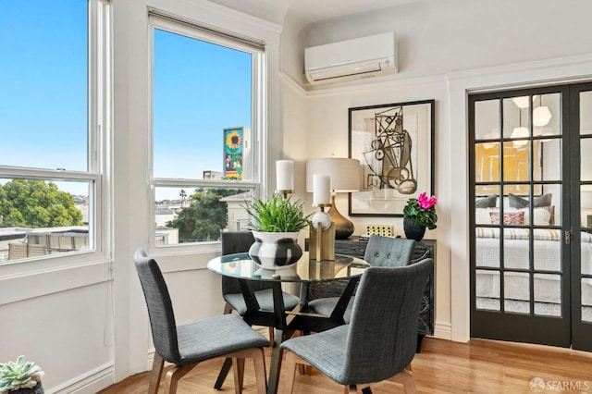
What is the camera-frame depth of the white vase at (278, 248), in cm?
200.8
